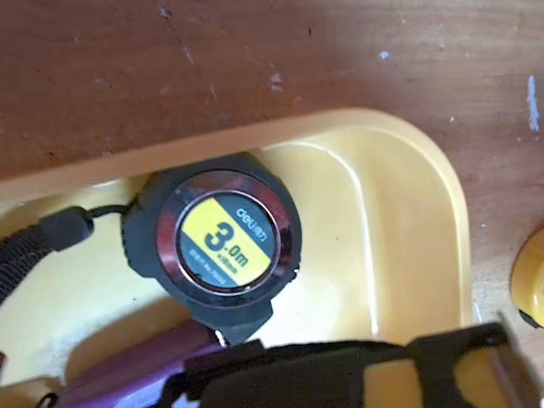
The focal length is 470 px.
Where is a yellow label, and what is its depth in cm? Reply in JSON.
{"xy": [210, 226], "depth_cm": 16.8}
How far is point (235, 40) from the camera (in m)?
0.184
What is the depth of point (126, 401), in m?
0.186
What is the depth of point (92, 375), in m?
0.196
